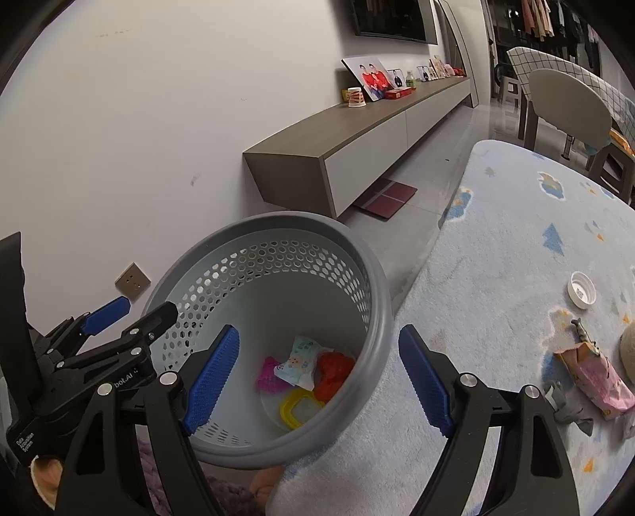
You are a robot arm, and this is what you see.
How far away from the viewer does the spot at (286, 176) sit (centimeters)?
64.9 centimeters
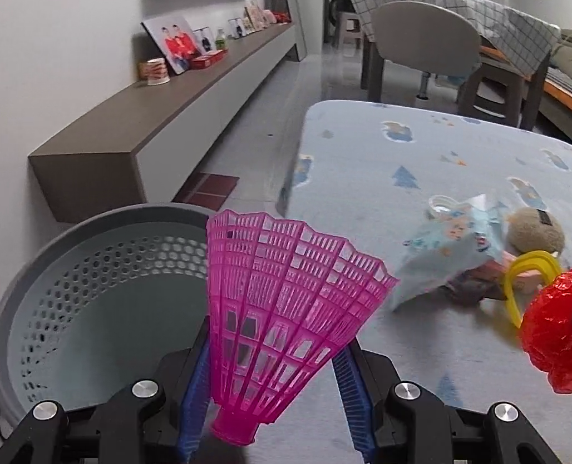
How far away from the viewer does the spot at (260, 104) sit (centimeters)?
186.8 centimeters
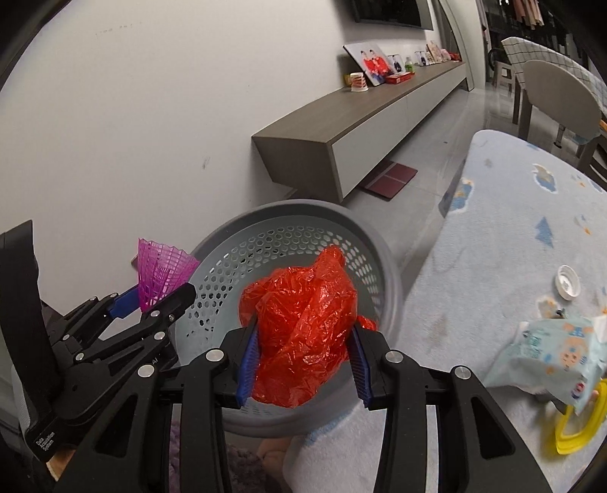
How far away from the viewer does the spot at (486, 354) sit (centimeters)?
13.8 centimeters
